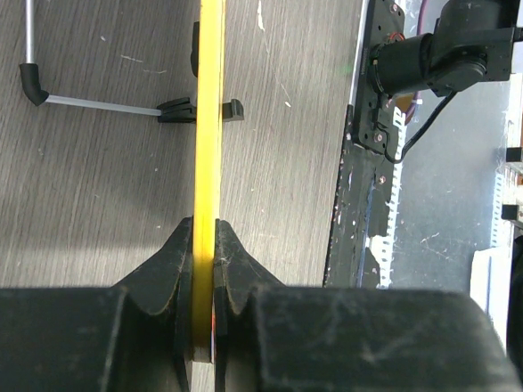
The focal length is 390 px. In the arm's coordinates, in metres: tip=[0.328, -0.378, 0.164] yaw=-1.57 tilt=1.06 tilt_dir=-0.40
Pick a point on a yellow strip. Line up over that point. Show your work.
Yellow strip: at (201, 256)
Spot straight below the gripper: (87, 216)
Error right in the picture: about -0.026 m (measured in the arm's xy plane; from this camera angle, the point appears right of the landing spot)
Error up in the picture: about -0.005 m
Picture right, in the arm's axes = (cos(yaw), sin(yaw)) = (cos(-1.57), sin(-1.57)) = (0.001, -1.000)
Picture up, in the arm's axes = (-sin(yaw), cos(yaw)) = (1.000, 0.001)
Move = error right * picture right + error up * picture up = -0.026 * (0.001, -1.000) + (-0.005) * (1.000, 0.001) = (-0.005, 0.026) m
Goal = tip + move = (0.328, -0.378) + (-0.005, 0.026) = (0.323, -0.352) m
Length of the move = sqrt((-0.005)^2 + 0.026^2) = 0.026 m
Already lined up (within 0.02 m)? 0.026 >= 0.02, so no
